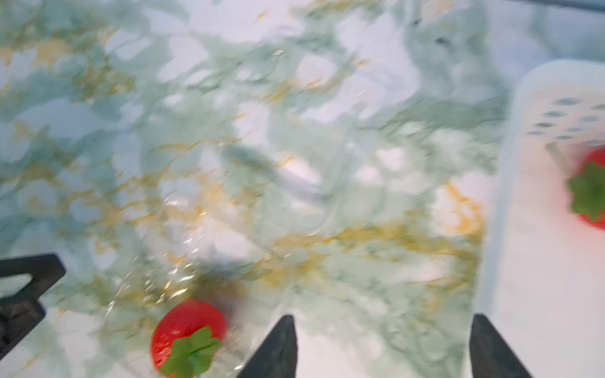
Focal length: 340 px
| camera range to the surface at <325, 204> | 221 mm |
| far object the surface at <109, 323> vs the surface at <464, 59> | the surface at <109, 323> |
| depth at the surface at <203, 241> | 252 mm |
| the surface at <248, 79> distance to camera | 247 mm |
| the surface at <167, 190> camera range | 265 mm |
